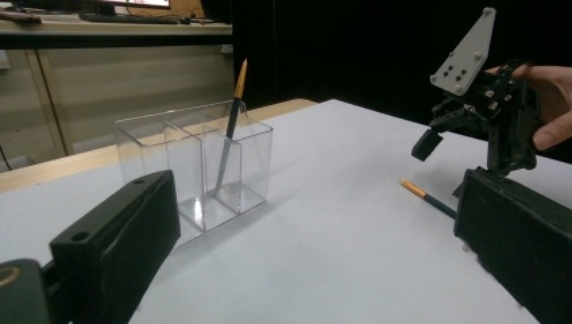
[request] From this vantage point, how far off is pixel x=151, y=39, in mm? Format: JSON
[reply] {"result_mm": 1051}
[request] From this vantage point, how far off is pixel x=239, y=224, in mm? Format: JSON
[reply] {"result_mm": 288}
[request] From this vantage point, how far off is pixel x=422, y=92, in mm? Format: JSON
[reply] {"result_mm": 1206}
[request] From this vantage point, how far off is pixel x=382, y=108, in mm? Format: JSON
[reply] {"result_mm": 1352}
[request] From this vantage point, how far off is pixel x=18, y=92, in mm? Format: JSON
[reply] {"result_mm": 1104}
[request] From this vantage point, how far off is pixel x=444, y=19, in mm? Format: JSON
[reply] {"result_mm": 1078}
